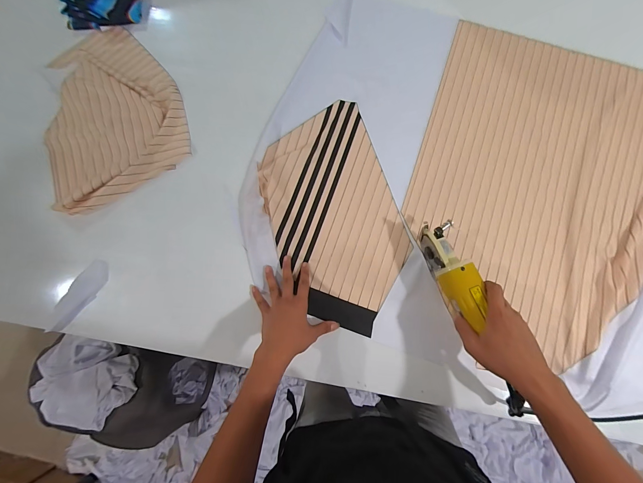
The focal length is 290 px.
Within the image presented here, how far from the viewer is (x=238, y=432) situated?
0.368 metres

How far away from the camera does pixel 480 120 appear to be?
59.2 cm

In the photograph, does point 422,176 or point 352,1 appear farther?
point 352,1

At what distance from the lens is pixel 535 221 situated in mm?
551

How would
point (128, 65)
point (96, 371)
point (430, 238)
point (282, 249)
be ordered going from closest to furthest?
point (430, 238) → point (282, 249) → point (128, 65) → point (96, 371)

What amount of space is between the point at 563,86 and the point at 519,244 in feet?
1.191

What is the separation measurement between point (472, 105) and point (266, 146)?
0.435 meters

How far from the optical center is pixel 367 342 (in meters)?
0.518

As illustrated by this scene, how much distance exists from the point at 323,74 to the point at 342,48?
7.4 centimetres

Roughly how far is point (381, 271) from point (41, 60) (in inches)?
56.66

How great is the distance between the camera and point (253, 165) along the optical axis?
57.2 cm

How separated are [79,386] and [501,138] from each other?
1.309m

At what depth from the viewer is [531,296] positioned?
20.78 inches

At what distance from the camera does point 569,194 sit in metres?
0.560

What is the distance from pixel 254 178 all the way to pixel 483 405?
58.2 cm

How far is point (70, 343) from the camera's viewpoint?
0.886 meters

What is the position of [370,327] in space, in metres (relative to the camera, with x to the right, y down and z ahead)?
(0.090, 0.156, 0.524)

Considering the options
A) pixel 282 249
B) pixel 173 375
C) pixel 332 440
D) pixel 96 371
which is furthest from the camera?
pixel 173 375

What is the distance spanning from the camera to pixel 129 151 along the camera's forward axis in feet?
1.955

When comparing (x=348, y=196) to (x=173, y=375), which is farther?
(x=173, y=375)

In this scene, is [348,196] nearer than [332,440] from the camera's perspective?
No

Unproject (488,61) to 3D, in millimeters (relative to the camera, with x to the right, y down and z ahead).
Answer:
(361, -388, 621)

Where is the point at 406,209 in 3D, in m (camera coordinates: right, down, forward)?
(0.166, -0.062, 0.563)
